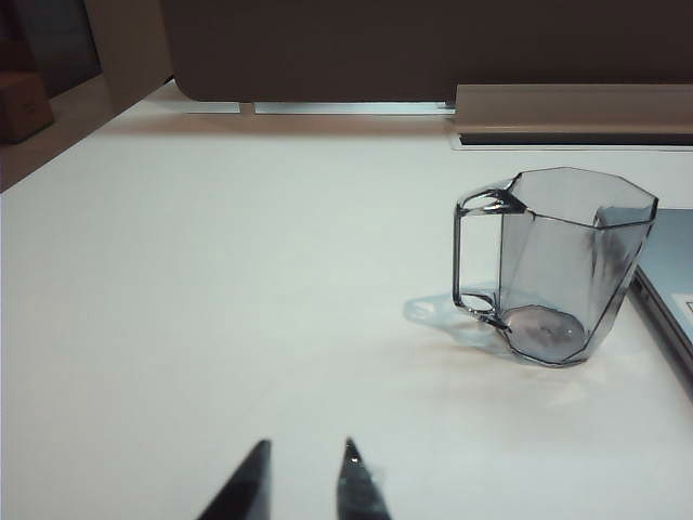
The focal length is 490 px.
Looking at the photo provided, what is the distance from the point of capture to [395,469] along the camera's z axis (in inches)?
9.75

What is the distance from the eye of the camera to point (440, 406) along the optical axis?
281mm

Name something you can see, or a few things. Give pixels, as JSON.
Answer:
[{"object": "water cup", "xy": [563, 265]}]

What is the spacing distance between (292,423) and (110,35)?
2.02m

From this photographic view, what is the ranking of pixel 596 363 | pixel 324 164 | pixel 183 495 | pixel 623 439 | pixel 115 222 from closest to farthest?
pixel 183 495 < pixel 623 439 < pixel 596 363 < pixel 115 222 < pixel 324 164

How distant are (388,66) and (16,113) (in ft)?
7.92

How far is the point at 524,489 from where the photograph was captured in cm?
23.7

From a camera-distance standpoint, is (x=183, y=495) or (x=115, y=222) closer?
(x=183, y=495)

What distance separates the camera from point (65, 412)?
28.3 cm

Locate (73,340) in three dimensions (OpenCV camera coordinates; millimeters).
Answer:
(-191, 54, 335)

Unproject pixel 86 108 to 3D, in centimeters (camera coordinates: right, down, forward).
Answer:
(-152.8, -86.4, 280.1)

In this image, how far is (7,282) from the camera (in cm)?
39.5

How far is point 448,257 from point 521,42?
414 millimetres

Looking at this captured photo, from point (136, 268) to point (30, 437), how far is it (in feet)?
0.55

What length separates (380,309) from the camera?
356 mm

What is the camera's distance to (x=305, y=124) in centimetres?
72.9

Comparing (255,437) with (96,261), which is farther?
(96,261)

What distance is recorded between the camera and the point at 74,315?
1.174ft
